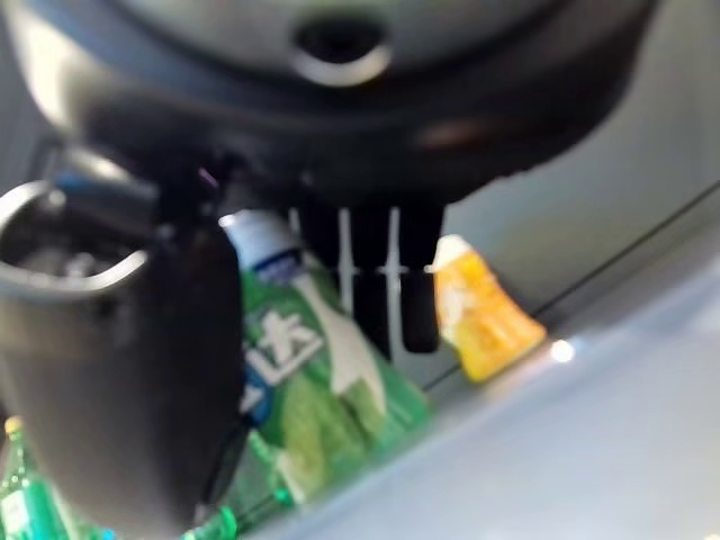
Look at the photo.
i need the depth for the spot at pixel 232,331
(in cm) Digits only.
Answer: 6.8
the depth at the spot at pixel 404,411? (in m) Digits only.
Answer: 0.081
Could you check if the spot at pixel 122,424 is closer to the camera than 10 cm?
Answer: yes
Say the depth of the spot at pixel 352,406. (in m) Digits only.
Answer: 0.079
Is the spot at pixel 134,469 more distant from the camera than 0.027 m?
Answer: yes
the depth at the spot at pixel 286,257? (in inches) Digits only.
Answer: 3.5
